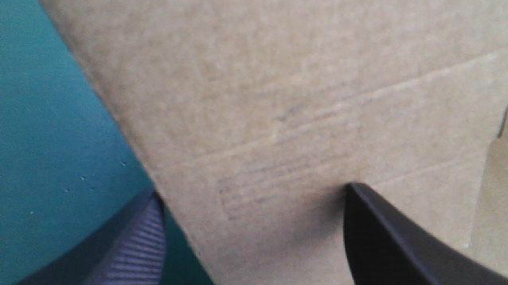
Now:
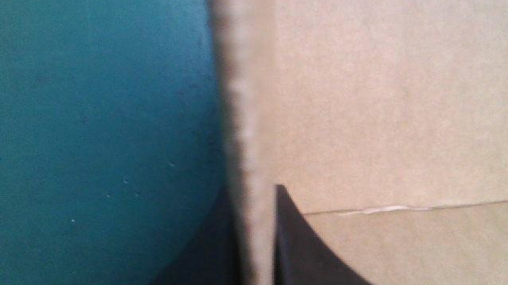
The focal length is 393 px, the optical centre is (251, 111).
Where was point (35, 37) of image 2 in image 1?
[22, 56]
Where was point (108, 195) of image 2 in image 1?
[67, 184]
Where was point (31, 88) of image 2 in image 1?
[12, 95]
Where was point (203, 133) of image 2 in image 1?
hidden
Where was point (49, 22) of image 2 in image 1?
[36, 46]
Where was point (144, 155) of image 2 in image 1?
[102, 152]
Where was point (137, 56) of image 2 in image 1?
hidden
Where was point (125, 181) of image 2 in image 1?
[83, 173]
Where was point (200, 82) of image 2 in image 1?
hidden
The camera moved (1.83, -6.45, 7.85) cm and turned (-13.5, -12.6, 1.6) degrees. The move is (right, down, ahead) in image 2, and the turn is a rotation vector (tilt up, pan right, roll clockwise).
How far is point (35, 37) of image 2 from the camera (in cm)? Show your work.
Match in image 1: (22, 56)
Lens distortion: small
Corrected for the turn = (22, 56) rotated by (13.5, 12.6, -1.6) degrees = (114, -28)
Disparity in x = 114 - 35 = 79 px
Pixels from centre = 114 - 251 = -137 px
Depth = (focal length * move right - pixels from centre * move ahead) / disparity = (393 * 1.83 - (-137) * 7.85) / 79 = (719.19 - (-1075.45)) / 79 = 1794.64 / 79 = 22.7 cm
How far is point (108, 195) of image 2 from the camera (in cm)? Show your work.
Match in image 1: (67, 184)
Lens distortion: small
Corrected for the turn = (67, 184) rotated by (13.5, 12.6, -1.6) degrees = (167, 92)
Disparity in y = 92 - 195 = -103 px
Pixels from centre = 92 - 111 = -19 px
Depth = (focal length * move down - pixels from centre * move ahead) / disparity = (393 * (-6.45) - (-19) * 7.85) / (-103) = (-2534.85 - (-149.15)) / (-103) = -2385.7 / (-103) = 23.2 cm
